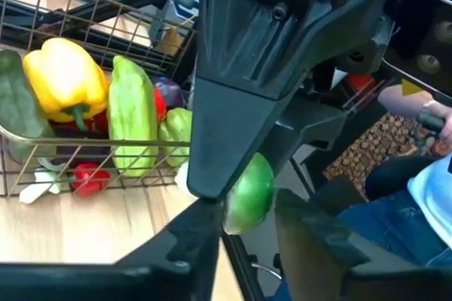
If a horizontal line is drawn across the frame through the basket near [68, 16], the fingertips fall below it.
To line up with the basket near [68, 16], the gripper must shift left.
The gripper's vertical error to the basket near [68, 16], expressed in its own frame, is 74 millimetres up.
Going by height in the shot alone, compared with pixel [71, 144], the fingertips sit lower.
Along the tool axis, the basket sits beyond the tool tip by 320 millimetres.
